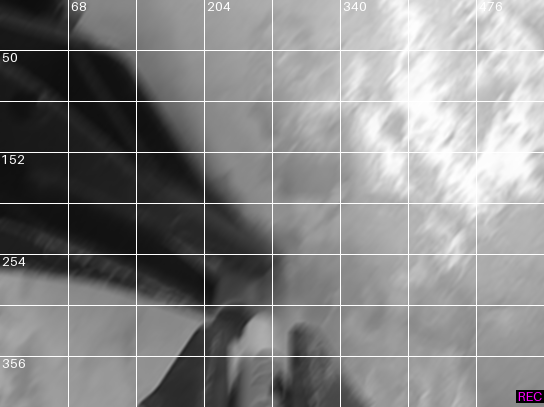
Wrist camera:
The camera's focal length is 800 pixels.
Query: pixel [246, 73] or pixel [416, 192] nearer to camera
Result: pixel [416, 192]
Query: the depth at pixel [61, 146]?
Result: 18.5 centimetres
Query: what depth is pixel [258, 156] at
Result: 23.8 centimetres
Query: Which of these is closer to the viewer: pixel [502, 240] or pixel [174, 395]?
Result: pixel [174, 395]
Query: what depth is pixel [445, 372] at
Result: 19.7 centimetres
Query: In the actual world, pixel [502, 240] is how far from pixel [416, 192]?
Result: 2.7 centimetres
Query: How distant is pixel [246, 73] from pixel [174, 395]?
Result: 15.2 centimetres
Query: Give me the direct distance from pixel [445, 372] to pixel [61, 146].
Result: 10.9 centimetres
